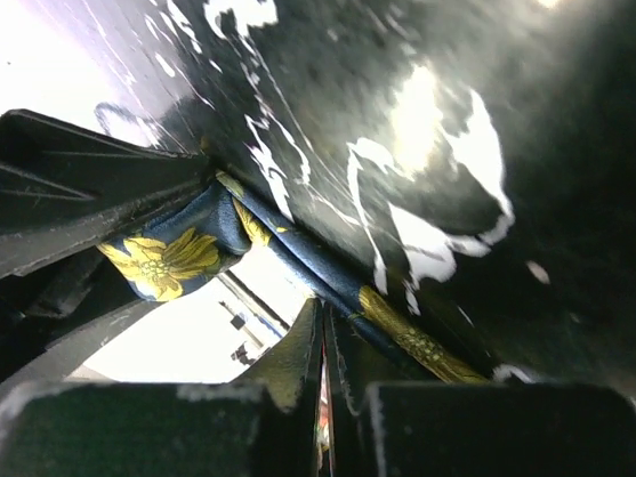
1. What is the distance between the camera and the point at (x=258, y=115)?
3.6 inches
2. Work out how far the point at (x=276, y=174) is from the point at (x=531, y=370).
2.7 inches
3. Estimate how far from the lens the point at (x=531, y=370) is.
3.2 inches
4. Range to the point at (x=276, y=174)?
4.3 inches
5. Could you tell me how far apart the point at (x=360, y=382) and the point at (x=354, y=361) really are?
0.5 inches
